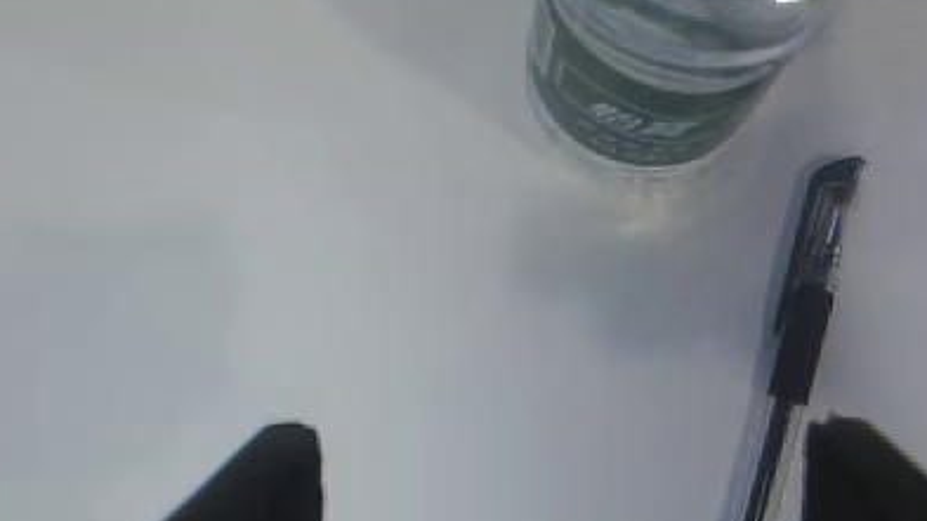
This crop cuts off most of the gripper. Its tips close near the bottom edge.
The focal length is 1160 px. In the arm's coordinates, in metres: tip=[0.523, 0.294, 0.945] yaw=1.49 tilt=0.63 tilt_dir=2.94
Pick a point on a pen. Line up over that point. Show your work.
Pen: at (805, 307)
Going straight down, the gripper lands at: (490, 506)
Error right in the image ≈ 0.080 m
Error up in the image ≈ 0.051 m
Image right, in the arm's axes = (cos(yaw), sin(yaw)) = (cos(1.49), sin(1.49)) = (0.081, 0.997)
Image up, in the arm's axes = (-sin(yaw), cos(yaw)) = (-0.997, 0.081)
Move = error right * image right + error up * image up = 0.080 * (0.081, 0.997) + 0.051 * (-0.997, 0.081) = (-0.044, 0.084) m
Goal = tip + move = (0.523, 0.294) + (-0.044, 0.084) = (0.479, 0.378) m
Distance to move = sqrt((-0.044)^2 + 0.084^2) = 0.095 m
Lined up before moving (within 0.02 m)? 0.095 >= 0.02, so no
